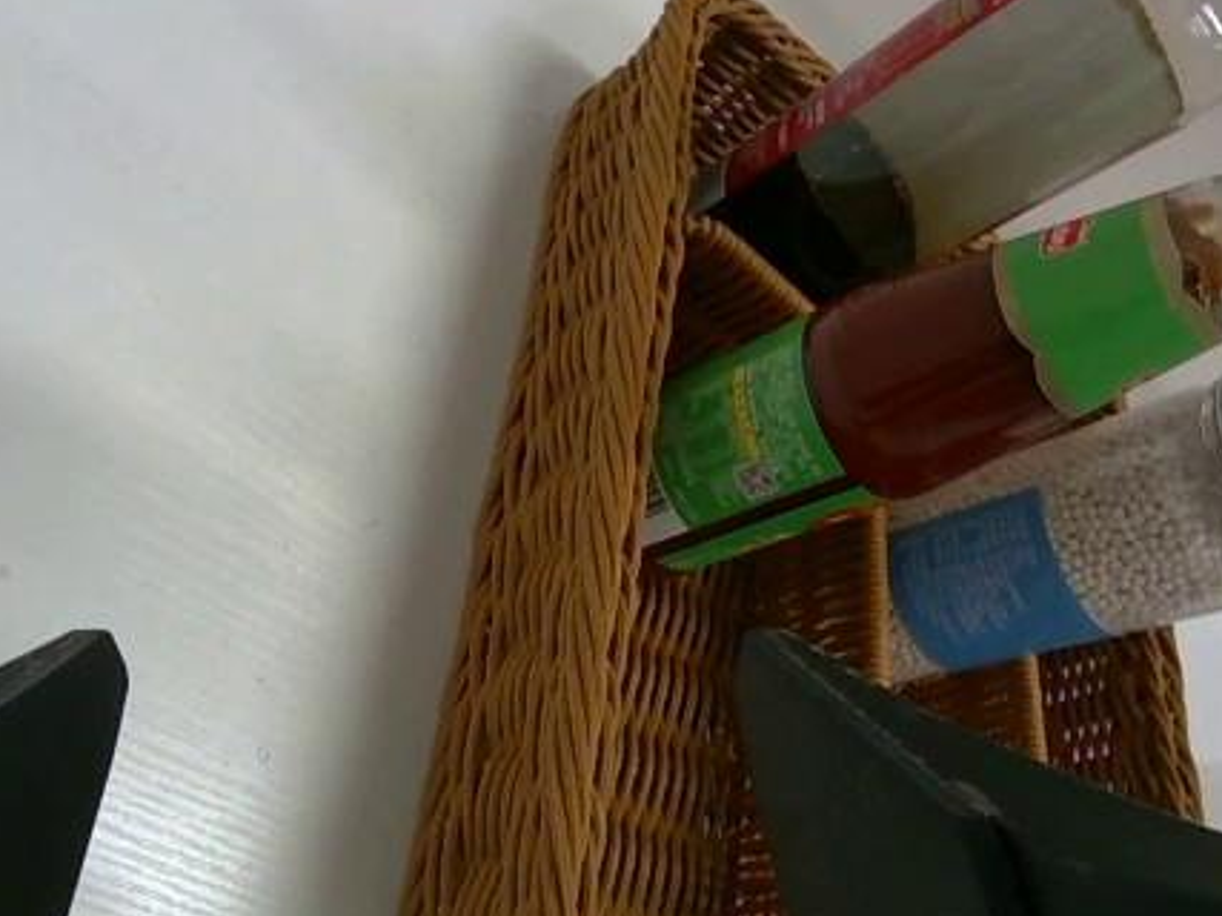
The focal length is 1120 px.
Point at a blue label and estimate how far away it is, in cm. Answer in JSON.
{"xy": [985, 596], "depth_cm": 31.9}
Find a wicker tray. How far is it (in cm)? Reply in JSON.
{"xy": [590, 831], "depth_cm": 21.5}
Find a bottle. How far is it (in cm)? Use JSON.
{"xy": [1131, 15], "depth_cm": 26.7}
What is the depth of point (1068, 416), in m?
0.241
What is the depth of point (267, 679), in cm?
25.4
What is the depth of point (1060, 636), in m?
0.313
